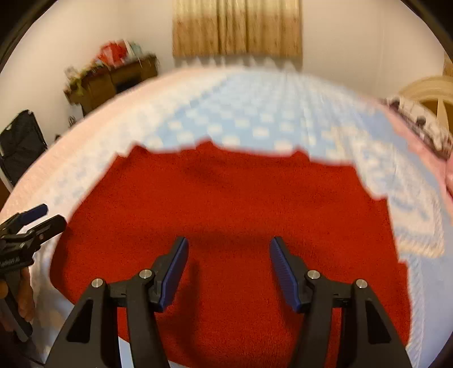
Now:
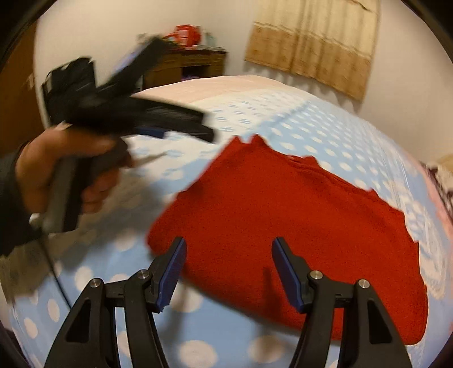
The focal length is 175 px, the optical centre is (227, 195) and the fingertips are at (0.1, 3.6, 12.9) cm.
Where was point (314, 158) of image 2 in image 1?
[212, 141]
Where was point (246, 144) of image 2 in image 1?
[126, 158]
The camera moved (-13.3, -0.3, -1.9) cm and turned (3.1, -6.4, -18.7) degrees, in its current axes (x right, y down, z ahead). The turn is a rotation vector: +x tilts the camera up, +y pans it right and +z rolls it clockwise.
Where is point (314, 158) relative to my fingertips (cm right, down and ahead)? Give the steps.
In image 1: (212, 141)
Lens distortion: too large to triangulate
Estimated depth ≈ 29.8 cm
Right of the camera ≈ 16.5 cm
Down from the camera ≈ -7.1 cm
From the fingertips = (right, down, depth) - fingertips = (16.5, -7.1, 29.8) - (0.1, 3.6, 12.9) = (16.4, -10.7, 16.9) cm
Would closing now pinch that exact spot? no
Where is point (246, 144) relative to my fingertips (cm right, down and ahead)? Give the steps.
In image 1: (126, 158)
Lens distortion: too large to triangulate
Estimated depth ≈ 27.2 cm
Right of the camera ≈ 3.0 cm
Down from the camera ≈ -8.2 cm
From the fingertips = (right, down, depth) - fingertips = (3.0, -8.2, 27.2) - (0.1, 3.6, 12.9) = (2.9, -11.8, 14.3) cm
Would closing now pinch that exact spot? no
